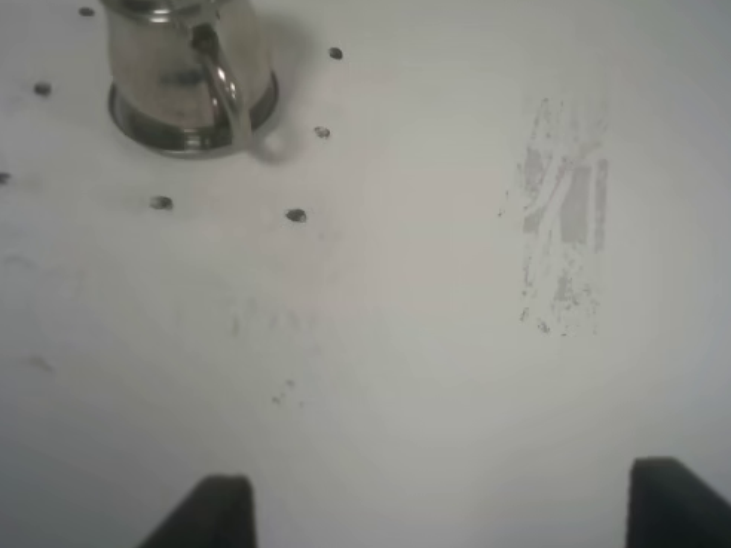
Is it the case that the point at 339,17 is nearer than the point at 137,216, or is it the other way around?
the point at 137,216

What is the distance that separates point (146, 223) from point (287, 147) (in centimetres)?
8.9

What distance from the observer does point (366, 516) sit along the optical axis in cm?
37.6

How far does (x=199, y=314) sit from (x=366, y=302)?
80 mm

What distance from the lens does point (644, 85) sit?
0.539 metres

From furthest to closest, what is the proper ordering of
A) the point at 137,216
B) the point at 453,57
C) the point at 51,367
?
the point at 453,57 → the point at 137,216 → the point at 51,367

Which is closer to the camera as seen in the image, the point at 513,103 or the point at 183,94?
the point at 183,94

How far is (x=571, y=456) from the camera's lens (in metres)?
0.393

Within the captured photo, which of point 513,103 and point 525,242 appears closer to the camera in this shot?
point 525,242

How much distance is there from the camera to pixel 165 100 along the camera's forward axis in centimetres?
46.7

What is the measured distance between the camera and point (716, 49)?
0.560 meters

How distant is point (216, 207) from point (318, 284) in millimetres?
74

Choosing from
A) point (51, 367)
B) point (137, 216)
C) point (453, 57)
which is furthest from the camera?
point (453, 57)

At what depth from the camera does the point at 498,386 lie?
41.4 cm

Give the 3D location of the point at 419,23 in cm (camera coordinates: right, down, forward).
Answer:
(3.4, -15.8, 57.2)

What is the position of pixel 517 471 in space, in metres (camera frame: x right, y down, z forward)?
(0.066, 0.085, 0.389)

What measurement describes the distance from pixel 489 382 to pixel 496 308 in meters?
0.042

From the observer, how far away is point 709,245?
1.527 feet

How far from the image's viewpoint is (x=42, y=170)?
0.490 m

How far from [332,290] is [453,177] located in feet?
0.330

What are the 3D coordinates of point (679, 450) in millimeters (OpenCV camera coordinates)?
(138, 78, 395)

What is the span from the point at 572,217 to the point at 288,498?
0.211 metres

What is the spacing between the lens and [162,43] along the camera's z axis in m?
0.434
